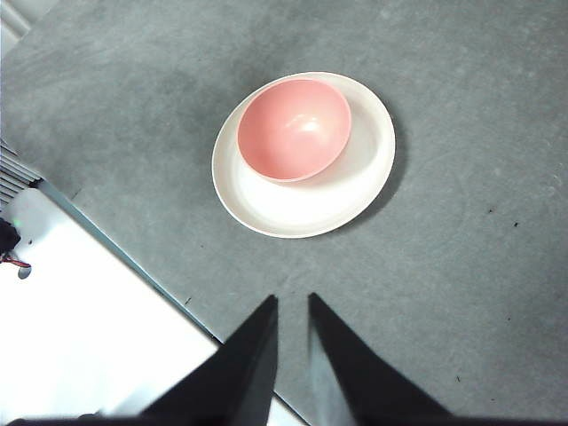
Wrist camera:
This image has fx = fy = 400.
Prompt: Does the plate at 307,209 sit beyond the 0.95 meters mark from the camera? Answer absent if you can't see it.
Response: No

Prompt: Depth of the point at 245,375 from the viewer?
Response: Roughly 0.077 meters

